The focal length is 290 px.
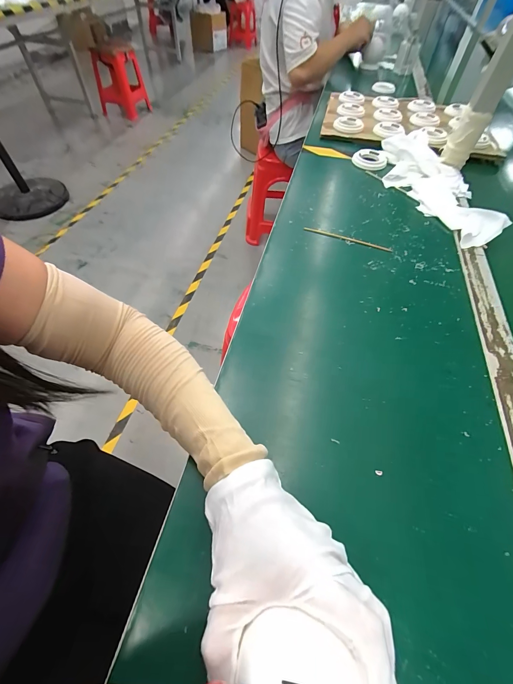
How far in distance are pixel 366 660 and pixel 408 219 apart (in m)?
0.597

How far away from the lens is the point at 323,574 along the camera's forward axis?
16.6 centimetres

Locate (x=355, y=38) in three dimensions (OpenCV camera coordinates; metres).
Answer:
(0.388, -1.195, 1.140)

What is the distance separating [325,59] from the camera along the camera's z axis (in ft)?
3.846

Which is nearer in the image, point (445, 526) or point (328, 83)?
point (445, 526)

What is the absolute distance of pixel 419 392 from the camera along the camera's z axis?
32.0 cm

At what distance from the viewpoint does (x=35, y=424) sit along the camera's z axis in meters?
0.390

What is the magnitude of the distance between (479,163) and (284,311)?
766 millimetres

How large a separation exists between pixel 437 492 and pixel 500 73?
2.445ft

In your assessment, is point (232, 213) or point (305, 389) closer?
point (305, 389)

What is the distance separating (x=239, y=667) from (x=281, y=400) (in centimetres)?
19.2

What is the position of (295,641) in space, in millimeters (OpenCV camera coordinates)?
(20, 154, 149)

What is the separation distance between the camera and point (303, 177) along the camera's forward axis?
0.615 meters

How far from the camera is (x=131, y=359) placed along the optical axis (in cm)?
27.8

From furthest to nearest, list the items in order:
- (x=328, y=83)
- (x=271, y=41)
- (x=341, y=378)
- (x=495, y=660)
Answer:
(x=328, y=83)
(x=271, y=41)
(x=341, y=378)
(x=495, y=660)

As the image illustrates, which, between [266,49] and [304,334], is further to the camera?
[266,49]

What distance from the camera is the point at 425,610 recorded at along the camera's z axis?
21.5cm

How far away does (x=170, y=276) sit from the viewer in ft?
5.517

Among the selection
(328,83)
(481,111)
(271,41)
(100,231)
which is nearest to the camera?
(481,111)

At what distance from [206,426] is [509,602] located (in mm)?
265

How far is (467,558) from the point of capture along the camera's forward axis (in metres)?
0.233

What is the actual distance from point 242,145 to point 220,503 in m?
2.761

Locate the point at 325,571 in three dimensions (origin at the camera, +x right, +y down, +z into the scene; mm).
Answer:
(40, 133, 167)
